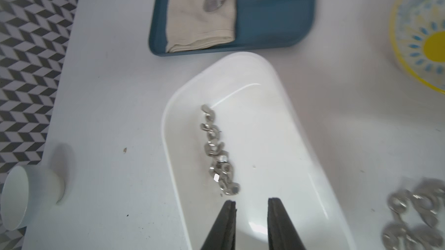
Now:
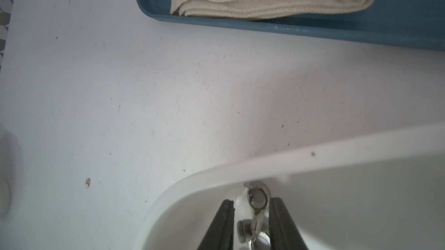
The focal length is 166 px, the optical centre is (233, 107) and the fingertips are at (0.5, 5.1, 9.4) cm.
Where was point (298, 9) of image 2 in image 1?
[213, 43]
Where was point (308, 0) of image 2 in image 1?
[216, 40]
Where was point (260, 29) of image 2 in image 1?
[203, 52]
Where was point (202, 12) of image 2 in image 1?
[180, 49]
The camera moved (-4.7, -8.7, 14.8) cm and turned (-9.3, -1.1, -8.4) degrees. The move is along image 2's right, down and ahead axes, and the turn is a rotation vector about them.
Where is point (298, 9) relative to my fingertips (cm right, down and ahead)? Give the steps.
Same point in image 1: (213, 43)
Lens distortion: small
With the camera's turn undone = (213, 43) rotated by (9.3, 1.1, 8.4) degrees = (227, 8)
Shift in x = 227 - 298 = -71 px
Pixels from centre = 227 - 233 = -6 px
Depth = (focal length * move right - pixels from centre * move ahead) / shift = (166 * (-4.7) - (-6) * 14.8) / (-71) = (-780.2 - (-88.8)) / (-71) = -691.4 / (-71) = 9.7 cm
Right of the camera ~ 3.8 cm
Down from the camera ~ -5.4 cm
From the fingertips = (right, down, depth) - fingertips = (3.8, -5.4, 9.7) - (0.5, 5.1, 9.4) = (3.3, -10.5, 0.3) cm
Would closing now pinch that exact spot? no
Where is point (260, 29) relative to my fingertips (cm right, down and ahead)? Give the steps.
Same point in image 1: (203, 52)
Lens distortion: small
With the camera's turn undone = (203, 52) rotated by (9.3, 1.1, 8.4) degrees = (215, 16)
Shift in x = 215 - 260 = -45 px
Pixels from centre = 215 - 233 = -18 px
Depth = (focal length * move right - pixels from centre * move ahead) / shift = (166 * (-4.7) - (-18) * 14.8) / (-45) = (-780.2 - (-266.4)) / (-45) = -513.8 / (-45) = 11.4 cm
Right of the camera ~ 1.9 cm
Down from the camera ~ -5.0 cm
From the fingertips = (right, down, depth) - fingertips = (1.9, -5.0, 11.4) - (0.5, 5.1, 9.4) = (1.4, -10.1, 2.0) cm
Would closing now pinch that exact spot? no
